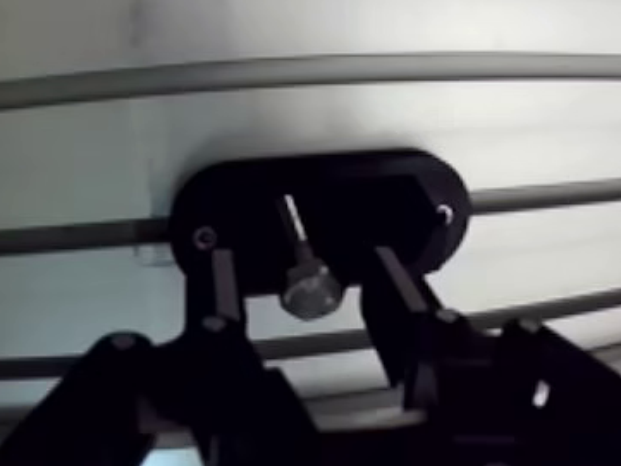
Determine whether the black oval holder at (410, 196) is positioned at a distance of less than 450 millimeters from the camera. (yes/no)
yes
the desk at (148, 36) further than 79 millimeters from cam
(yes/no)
yes
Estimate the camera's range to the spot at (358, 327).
Roughly 251 millimeters from the viewpoint.
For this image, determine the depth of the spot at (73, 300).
Around 217 millimeters.
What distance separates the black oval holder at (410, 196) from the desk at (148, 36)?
Estimated: 100 millimeters.
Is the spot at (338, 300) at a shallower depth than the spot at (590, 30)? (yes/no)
yes
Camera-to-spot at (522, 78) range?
It's roughly 230 millimeters from the lens.
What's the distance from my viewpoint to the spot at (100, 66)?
Roughly 193 millimeters.
